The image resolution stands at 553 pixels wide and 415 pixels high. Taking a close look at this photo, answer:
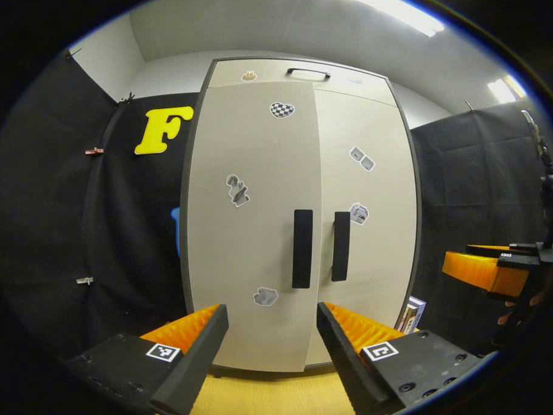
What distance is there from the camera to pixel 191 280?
0.301 metres

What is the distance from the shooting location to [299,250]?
245mm

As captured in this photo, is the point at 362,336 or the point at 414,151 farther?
the point at 414,151

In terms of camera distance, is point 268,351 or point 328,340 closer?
point 328,340

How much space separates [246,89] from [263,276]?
37.6 cm

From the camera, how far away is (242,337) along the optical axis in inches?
10.16

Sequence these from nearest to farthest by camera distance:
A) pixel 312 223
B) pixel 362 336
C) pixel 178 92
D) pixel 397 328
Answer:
1. pixel 362 336
2. pixel 312 223
3. pixel 397 328
4. pixel 178 92

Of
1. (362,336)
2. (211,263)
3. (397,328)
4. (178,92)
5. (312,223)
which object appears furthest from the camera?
(178,92)

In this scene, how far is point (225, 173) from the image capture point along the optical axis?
29.6 cm

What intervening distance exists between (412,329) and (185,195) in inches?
31.45

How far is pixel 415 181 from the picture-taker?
0.357 metres

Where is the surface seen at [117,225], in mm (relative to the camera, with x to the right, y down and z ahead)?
(-744, 89, 689)

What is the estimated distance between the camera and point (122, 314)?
613 millimetres

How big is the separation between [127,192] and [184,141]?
39.5 centimetres

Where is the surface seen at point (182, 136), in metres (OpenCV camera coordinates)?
(-0.467, -0.411, 0.837)

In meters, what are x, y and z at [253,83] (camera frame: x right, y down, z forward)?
(-0.043, -0.276, 0.306)

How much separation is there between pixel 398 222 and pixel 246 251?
0.988ft

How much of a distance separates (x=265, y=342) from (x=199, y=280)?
170 mm

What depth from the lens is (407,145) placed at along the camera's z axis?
1.190 feet

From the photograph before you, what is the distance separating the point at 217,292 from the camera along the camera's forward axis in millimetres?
282

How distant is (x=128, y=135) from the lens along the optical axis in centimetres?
73.8

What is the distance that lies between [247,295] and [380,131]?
0.451 m

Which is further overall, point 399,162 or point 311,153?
point 399,162
